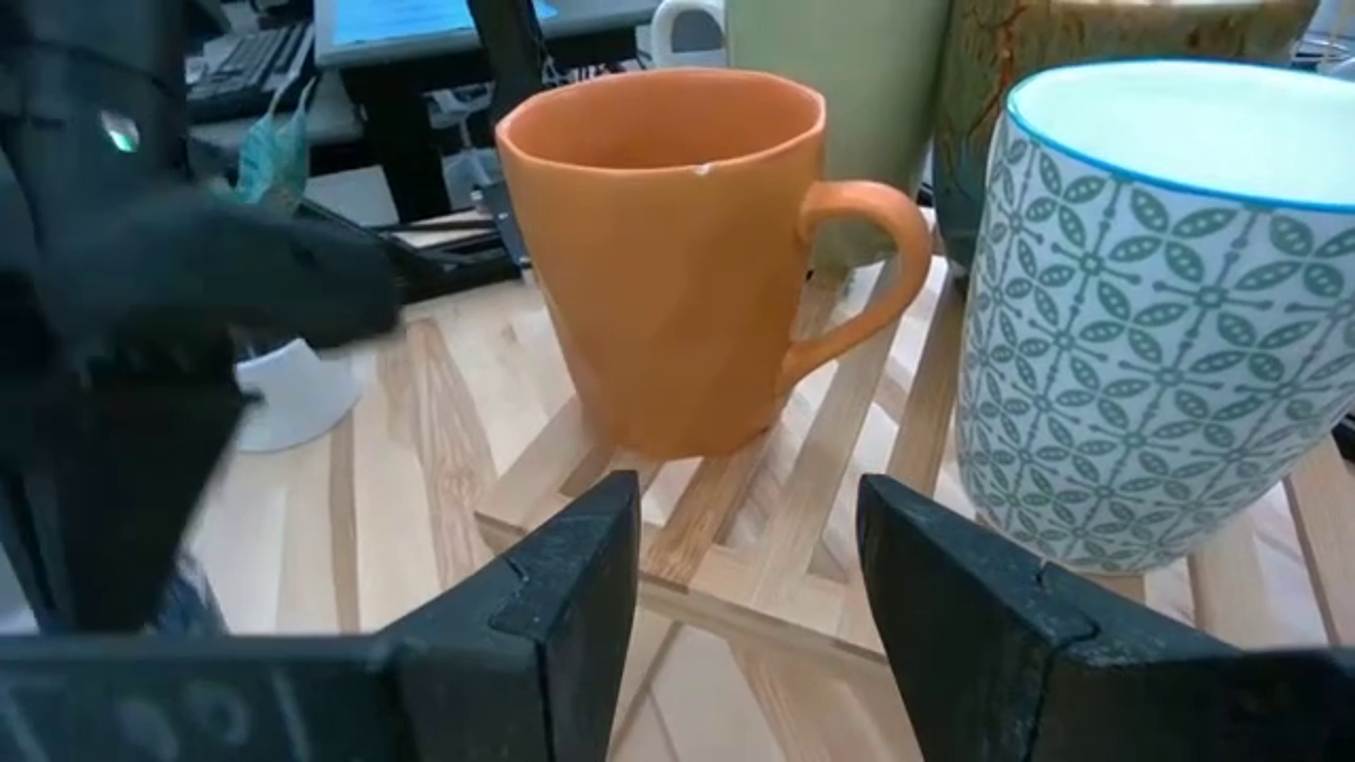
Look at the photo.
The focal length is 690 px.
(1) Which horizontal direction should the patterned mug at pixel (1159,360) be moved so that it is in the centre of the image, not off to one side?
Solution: left
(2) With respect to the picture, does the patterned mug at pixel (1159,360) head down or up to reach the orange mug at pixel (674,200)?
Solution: up
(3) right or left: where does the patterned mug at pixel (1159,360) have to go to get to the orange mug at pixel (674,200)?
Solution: left
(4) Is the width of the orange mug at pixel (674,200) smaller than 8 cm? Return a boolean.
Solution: false
